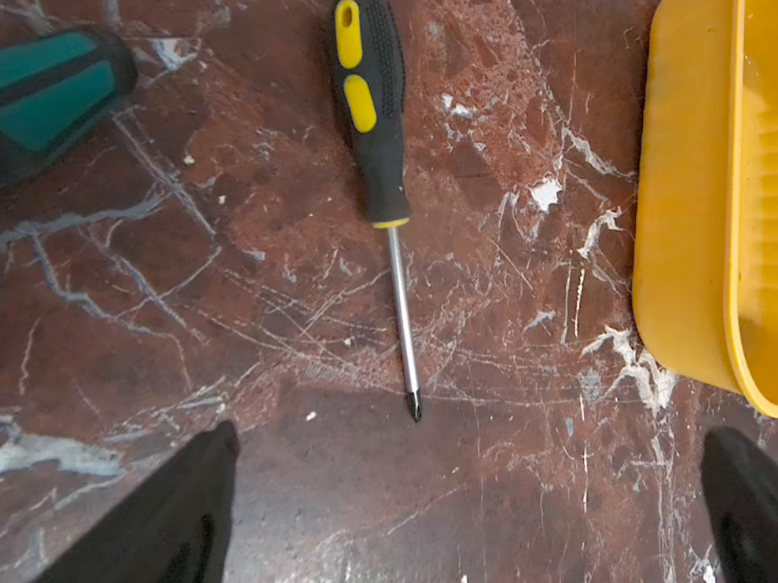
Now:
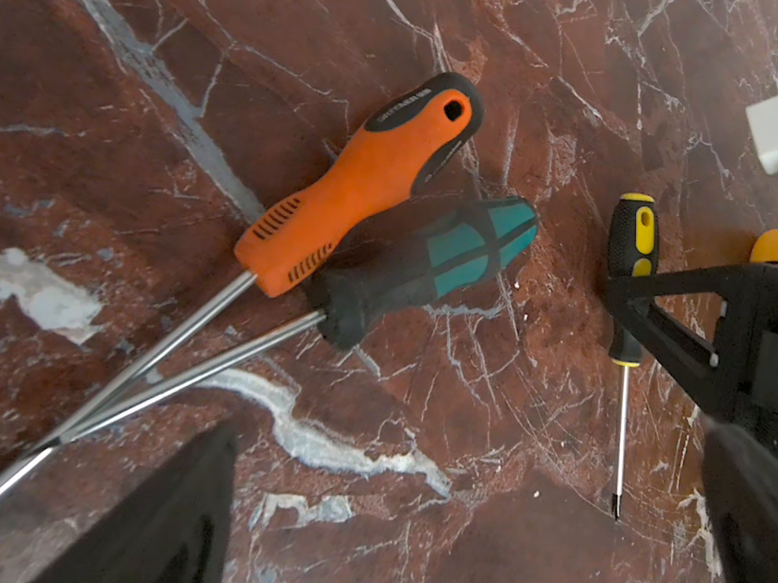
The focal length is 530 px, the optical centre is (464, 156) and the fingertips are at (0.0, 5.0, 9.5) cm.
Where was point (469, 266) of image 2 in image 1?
out of view
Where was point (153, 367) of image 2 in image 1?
out of view
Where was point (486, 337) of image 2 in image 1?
[140, 246]
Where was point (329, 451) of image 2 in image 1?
out of view
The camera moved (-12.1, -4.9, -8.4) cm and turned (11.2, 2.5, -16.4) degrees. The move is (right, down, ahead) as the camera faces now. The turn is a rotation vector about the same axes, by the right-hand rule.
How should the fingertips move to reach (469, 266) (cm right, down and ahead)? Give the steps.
Match in image 1: out of view, so can't triangulate
Depth ≈ 19.3 cm
Right of the camera ≈ 0.2 cm
Down from the camera ≈ 3.7 cm
From the fingertips = (right, down, depth) - fingertips = (0.2, 3.7, 19.3) - (0.0, 5.0, 9.5) = (0.2, -1.3, 9.8) cm
Would the fingertips close on that exact spot? no
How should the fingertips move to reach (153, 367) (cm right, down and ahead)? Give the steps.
Match in image 1: out of view, so can't triangulate
Depth ≈ 14.2 cm
Right of the camera ≈ -8.3 cm
Down from the camera ≈ 5.3 cm
From the fingertips = (right, down, depth) - fingertips = (-8.3, 5.3, 14.2) - (0.0, 5.0, 9.5) = (-8.3, 0.3, 4.7) cm
Would the fingertips close on that exact spot? no
